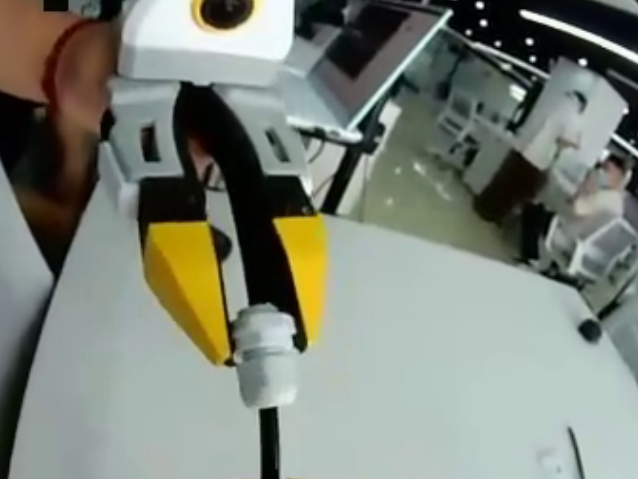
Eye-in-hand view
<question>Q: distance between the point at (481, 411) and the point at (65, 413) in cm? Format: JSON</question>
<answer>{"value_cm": 45.7}</answer>
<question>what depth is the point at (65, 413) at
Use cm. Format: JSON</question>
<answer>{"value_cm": 24.6}</answer>
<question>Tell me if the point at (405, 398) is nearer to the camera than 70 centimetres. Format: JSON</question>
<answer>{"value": true}</answer>
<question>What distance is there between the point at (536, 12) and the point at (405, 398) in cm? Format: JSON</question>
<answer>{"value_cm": 556.0}</answer>
